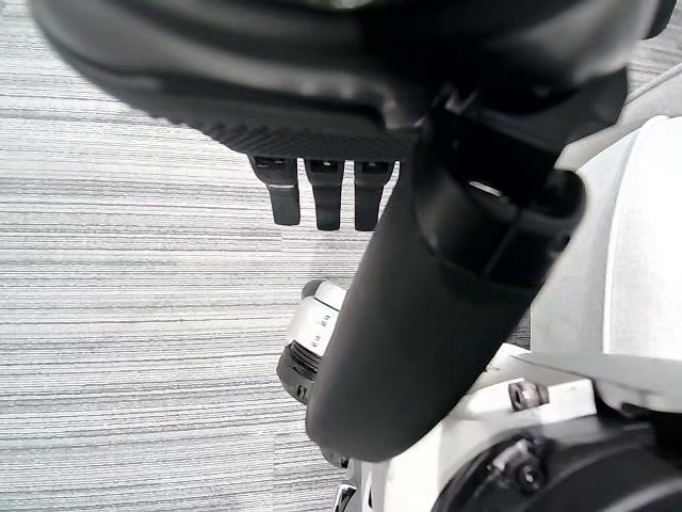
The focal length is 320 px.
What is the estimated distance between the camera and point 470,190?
0.194ft

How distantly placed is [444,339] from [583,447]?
6.1 cm

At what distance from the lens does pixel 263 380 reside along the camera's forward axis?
0.626m

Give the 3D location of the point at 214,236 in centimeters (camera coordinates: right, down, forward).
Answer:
(-27.3, -6.2, 62.3)

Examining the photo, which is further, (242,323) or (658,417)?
(242,323)

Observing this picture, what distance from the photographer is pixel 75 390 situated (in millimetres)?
574

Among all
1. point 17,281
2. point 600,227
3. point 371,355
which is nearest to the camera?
point 371,355

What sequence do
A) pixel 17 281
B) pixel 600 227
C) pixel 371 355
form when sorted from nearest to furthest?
pixel 371 355 < pixel 600 227 < pixel 17 281

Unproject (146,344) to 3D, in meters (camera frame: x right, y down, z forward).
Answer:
(-0.387, 0.139, 0.596)

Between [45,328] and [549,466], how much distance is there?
30.47 inches

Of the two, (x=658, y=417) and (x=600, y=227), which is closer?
(x=658, y=417)

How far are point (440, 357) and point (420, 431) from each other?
0.030m

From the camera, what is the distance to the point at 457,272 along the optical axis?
6.4cm

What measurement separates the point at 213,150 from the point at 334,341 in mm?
652

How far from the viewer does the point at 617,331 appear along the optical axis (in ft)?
1.370

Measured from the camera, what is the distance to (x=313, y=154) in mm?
75

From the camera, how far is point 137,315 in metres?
0.596

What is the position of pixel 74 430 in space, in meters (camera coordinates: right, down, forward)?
(-0.503, 0.288, 0.571)

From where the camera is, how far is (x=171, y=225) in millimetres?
611

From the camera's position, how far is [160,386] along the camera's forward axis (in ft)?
1.959

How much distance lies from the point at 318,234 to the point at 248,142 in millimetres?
592

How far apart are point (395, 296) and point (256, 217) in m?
0.612
